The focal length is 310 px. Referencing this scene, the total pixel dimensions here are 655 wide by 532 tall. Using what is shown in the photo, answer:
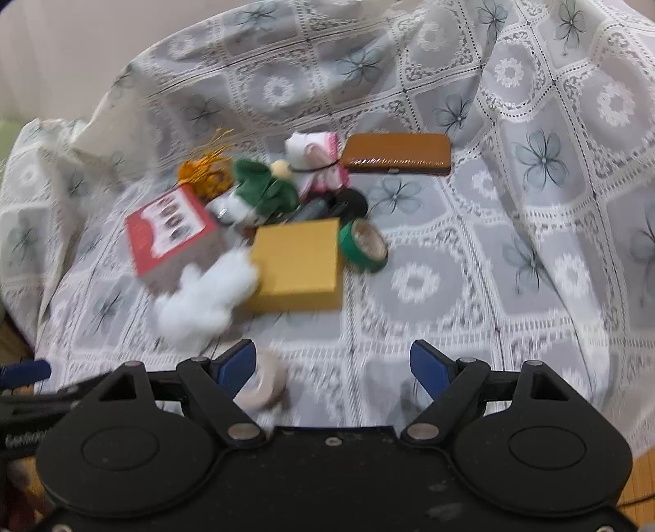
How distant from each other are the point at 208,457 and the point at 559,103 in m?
0.355

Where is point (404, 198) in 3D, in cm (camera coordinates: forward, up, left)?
(33.9, 8.4, -8.1)

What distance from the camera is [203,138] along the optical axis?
0.424 meters

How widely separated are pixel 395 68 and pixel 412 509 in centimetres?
42.9

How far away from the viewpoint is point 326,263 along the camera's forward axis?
267 mm

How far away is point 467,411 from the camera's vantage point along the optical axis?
0.070m

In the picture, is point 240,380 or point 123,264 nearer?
point 240,380

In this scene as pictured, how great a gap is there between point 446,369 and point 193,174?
0.377 m

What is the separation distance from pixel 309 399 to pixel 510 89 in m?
0.389

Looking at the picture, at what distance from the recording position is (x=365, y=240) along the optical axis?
0.285m

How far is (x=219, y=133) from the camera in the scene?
419 millimetres

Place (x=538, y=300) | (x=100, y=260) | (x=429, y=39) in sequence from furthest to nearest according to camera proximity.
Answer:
1. (x=100, y=260)
2. (x=429, y=39)
3. (x=538, y=300)

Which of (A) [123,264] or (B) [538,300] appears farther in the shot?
(A) [123,264]

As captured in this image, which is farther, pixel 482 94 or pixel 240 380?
pixel 482 94

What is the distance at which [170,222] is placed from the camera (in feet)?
0.987

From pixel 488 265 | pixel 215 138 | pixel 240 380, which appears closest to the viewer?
pixel 240 380

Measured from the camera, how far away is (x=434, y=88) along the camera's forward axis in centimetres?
33.8

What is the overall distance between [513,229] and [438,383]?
0.793 feet

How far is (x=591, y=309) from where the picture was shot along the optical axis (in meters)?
0.207

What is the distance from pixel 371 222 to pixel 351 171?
0.093 metres

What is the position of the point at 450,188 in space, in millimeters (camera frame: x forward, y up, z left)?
(332, 98, -137)

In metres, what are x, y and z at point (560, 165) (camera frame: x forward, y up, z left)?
(0.227, 0.104, -0.223)

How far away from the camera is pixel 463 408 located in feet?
0.224
